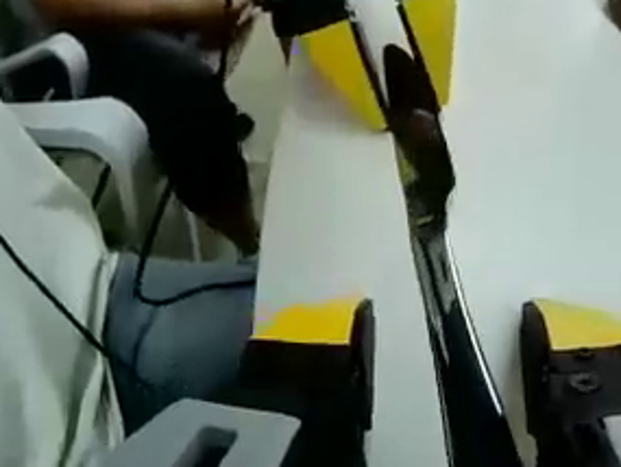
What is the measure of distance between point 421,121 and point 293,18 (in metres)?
0.064

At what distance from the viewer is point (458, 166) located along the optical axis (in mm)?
160

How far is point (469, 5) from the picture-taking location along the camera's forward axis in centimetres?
23.3

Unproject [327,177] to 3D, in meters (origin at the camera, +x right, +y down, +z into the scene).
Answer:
(0.006, -0.020, 0.170)

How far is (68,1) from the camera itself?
2.071 ft

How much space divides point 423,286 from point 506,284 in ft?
0.080

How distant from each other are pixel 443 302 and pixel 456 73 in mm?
117

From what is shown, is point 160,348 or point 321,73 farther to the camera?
point 160,348

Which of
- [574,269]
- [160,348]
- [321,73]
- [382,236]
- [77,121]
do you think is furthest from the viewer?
[77,121]

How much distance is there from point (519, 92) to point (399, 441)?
0.150m

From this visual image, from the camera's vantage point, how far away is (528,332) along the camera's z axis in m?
0.103

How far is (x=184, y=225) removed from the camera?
94.5cm

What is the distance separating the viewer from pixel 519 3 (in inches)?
8.93

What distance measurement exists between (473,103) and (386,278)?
0.296ft

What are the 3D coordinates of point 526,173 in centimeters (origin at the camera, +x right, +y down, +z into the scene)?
(7.6, -2.0, 15.1)

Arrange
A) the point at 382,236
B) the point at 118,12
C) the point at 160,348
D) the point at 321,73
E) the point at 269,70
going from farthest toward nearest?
the point at 269,70 → the point at 118,12 → the point at 160,348 → the point at 321,73 → the point at 382,236

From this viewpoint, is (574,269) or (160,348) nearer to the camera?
(574,269)

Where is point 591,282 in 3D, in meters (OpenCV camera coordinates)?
(0.081, 0.019, 0.120)

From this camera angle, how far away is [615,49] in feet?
0.602

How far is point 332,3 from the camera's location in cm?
15.3

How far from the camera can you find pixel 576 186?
0.142 metres

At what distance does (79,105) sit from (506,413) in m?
0.503

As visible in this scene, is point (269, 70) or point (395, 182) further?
point (269, 70)
